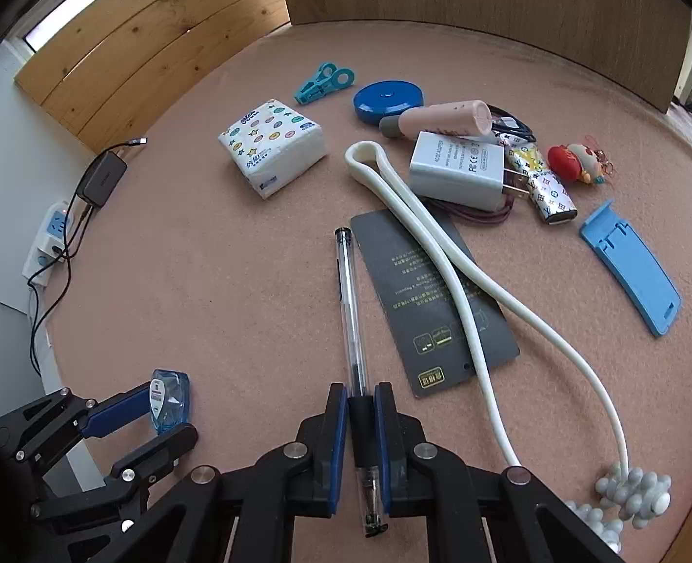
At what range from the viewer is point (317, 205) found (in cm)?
17.4

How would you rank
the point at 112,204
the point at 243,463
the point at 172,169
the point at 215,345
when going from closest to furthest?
the point at 243,463 < the point at 215,345 < the point at 172,169 < the point at 112,204

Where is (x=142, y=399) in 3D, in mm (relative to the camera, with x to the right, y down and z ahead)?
(-122, 65, 138)

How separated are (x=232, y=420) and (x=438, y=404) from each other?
0.338 feet

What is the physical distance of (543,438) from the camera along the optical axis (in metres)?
0.096

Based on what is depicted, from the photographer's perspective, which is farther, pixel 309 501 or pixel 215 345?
pixel 215 345

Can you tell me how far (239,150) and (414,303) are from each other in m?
0.147

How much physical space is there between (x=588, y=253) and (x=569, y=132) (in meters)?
0.105

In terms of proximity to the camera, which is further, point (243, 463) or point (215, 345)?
point (215, 345)

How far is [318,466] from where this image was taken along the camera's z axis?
0.233ft

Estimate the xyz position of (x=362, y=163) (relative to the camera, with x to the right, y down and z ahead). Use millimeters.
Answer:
(9, -66, 160)

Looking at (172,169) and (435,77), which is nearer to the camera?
(435,77)

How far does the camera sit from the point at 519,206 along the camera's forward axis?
0.142 m

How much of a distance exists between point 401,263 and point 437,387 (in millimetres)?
61

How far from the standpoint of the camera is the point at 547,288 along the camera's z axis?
121mm

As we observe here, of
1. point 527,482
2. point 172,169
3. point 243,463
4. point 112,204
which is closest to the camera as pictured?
point 527,482

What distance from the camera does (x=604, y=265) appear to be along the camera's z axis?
0.116m

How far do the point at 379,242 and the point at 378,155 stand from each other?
2.04 inches

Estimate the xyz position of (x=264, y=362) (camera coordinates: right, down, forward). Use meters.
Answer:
(-0.042, 0.040, 0.144)

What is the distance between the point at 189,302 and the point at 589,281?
23.0 cm

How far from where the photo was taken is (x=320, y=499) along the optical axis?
0.201ft

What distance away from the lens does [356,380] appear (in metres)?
0.125

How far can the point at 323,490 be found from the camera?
0.064 m
